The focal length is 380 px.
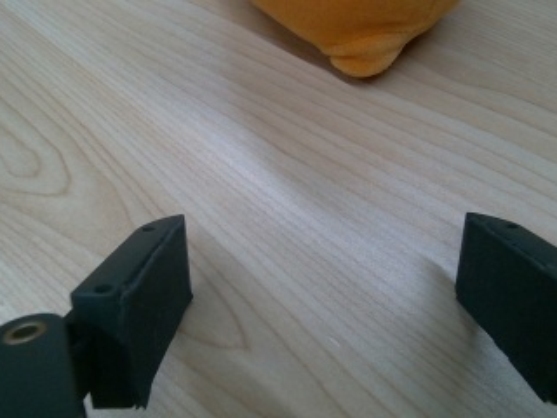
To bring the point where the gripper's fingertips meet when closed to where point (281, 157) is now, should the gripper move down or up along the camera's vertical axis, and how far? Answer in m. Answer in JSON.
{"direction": "up", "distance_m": 0.024}

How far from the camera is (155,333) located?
70mm

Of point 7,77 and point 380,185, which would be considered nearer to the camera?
point 380,185

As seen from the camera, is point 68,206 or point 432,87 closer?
point 68,206

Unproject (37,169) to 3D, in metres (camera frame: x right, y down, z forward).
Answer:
(-0.081, -0.013, 0.128)

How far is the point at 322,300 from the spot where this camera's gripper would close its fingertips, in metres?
0.021

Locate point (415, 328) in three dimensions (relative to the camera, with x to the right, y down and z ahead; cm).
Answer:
(3.6, 3.1, 9.8)

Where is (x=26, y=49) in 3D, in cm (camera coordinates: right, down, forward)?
(-10.5, -6.6, 16.0)

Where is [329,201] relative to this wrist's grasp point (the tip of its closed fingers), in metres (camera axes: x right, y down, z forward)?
(0.004, -0.009, 0.006)

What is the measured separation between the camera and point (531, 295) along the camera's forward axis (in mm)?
65

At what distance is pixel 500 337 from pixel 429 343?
0.084 feet

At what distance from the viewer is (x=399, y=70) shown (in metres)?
0.147

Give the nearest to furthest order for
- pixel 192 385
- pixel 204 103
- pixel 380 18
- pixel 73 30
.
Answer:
pixel 192 385
pixel 380 18
pixel 204 103
pixel 73 30

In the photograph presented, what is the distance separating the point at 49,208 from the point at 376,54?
4.67 inches

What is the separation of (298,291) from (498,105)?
0.102m

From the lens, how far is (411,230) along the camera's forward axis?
11.2 cm

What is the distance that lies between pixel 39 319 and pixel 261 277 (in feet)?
0.189

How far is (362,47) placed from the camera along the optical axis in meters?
0.127

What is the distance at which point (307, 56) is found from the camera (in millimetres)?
152

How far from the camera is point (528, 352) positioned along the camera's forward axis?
0.215ft

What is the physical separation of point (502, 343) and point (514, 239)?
21 mm

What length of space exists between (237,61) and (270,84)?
19 mm

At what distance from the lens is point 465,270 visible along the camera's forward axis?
0.085 meters

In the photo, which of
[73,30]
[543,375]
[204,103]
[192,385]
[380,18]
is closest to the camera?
[543,375]

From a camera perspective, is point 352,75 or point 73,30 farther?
point 73,30

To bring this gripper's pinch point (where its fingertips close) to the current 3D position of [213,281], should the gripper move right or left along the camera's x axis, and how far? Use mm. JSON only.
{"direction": "left", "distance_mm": 31}

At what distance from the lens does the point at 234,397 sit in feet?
0.302
